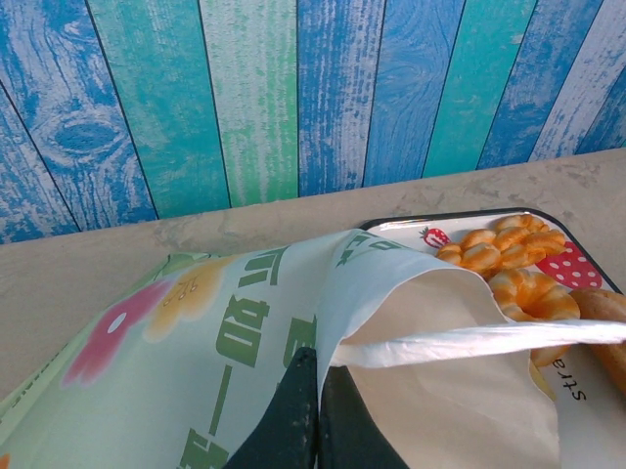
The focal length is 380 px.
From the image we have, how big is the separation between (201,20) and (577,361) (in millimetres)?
482

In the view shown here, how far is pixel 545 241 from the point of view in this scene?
1.397 ft

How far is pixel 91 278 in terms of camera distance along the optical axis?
0.410m

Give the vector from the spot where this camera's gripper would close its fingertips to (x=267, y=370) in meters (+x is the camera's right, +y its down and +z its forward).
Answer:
(-0.016, 0.010, 0.026)

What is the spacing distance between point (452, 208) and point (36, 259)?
508 millimetres

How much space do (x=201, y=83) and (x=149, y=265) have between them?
206 millimetres

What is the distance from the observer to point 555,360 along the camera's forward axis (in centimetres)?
34.7

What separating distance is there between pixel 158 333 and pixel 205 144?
33.8 cm

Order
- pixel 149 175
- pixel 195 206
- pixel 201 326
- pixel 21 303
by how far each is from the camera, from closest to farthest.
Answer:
pixel 201 326 < pixel 21 303 < pixel 149 175 < pixel 195 206

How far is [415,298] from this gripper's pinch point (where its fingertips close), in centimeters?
4.3

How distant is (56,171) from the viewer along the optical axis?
1.385ft

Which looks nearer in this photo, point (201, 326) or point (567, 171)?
point (201, 326)

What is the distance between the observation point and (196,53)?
381 mm

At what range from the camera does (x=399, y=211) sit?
0.501m

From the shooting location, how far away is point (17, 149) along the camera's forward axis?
0.396 meters

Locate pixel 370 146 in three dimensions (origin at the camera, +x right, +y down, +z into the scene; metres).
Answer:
(0.074, -0.119, 0.512)

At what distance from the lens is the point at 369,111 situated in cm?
47.8

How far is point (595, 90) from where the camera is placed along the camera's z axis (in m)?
0.551

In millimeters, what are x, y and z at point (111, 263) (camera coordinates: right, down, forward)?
(-229, 32, 426)

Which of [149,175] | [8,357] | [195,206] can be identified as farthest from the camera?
[195,206]

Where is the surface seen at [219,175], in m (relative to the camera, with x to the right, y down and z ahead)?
(-0.120, -0.075, 0.482)

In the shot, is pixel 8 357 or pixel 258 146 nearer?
pixel 8 357

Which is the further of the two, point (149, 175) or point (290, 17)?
point (149, 175)

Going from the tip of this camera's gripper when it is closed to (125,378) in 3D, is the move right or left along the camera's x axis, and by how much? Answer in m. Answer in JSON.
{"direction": "left", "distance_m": 0.074}

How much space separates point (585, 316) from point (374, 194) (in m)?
0.275

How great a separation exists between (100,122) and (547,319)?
0.483 metres

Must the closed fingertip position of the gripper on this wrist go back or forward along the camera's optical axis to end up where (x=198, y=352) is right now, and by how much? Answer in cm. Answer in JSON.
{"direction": "forward", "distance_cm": 4.3}
